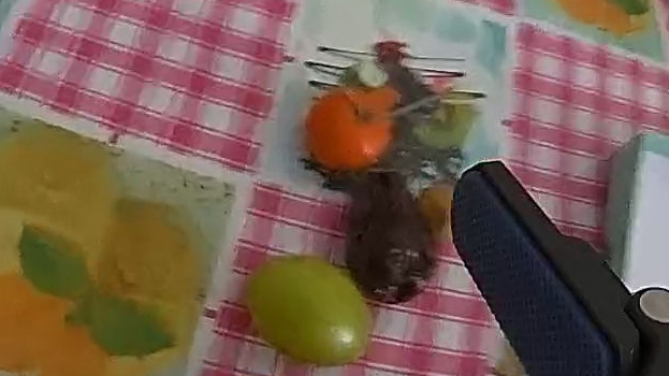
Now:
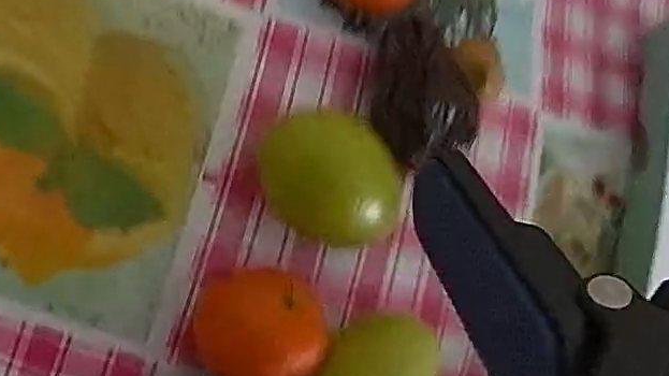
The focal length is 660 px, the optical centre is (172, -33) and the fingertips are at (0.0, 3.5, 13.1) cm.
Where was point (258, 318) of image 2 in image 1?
out of view
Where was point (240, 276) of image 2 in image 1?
out of view
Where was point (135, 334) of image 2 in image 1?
out of view
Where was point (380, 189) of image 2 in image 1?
[352, 319]
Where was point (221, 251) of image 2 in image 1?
[221, 373]
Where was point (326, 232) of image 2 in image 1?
[308, 354]
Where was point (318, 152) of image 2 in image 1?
[299, 288]
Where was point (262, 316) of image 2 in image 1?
out of view
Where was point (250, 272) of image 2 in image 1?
out of view
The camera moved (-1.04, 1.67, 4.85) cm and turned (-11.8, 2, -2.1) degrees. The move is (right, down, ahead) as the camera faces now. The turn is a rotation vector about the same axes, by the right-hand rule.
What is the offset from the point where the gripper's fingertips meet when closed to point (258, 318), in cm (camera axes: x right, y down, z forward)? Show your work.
Same point in image 1: out of view, so can't triangulate
Depth by eye ≈ 16.2 cm
Right of the camera ≈ 2.4 cm
Down from the camera ≈ 9.6 cm
Offset = (right, down, depth) − fingertips = (2.4, 9.6, 16.2) − (0.0, 3.5, 13.1) = (2.4, 6.1, 3.1) cm
Is that point where the fingertips would close? no
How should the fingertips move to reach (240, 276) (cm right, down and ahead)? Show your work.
Same point in image 1: out of view, so can't triangulate
Depth by eye ≈ 17.4 cm
Right of the camera ≈ 1.9 cm
Down from the camera ≈ 8.9 cm
Offset = (right, down, depth) − fingertips = (1.9, 8.9, 17.4) − (0.0, 3.5, 13.1) = (1.9, 5.4, 4.3) cm
Is that point where the fingertips would close? no
